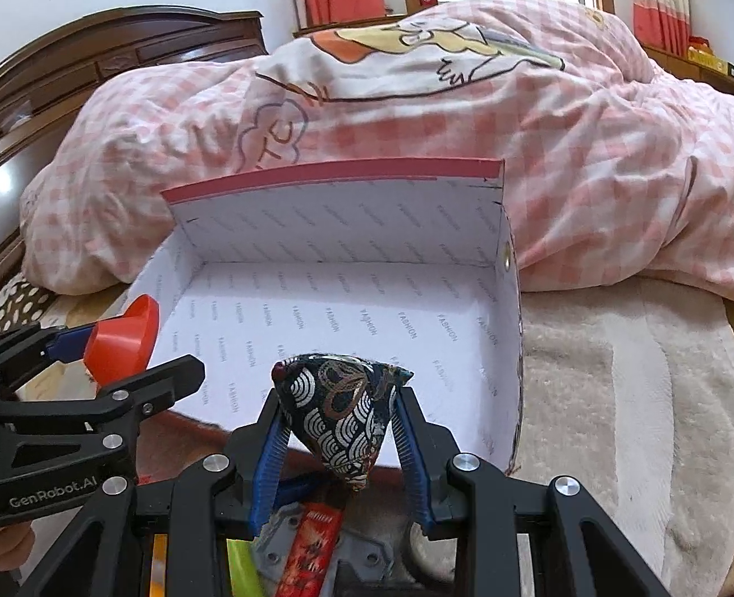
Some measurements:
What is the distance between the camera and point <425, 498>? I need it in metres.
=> approx. 0.066 metres
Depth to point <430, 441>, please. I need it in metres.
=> approx. 0.083 metres
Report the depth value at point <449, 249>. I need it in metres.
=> approx. 0.248 metres
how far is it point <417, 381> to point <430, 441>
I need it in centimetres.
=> approx. 12.1 centimetres
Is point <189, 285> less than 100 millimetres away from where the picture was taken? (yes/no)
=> no
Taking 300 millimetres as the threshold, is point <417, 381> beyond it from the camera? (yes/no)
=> no
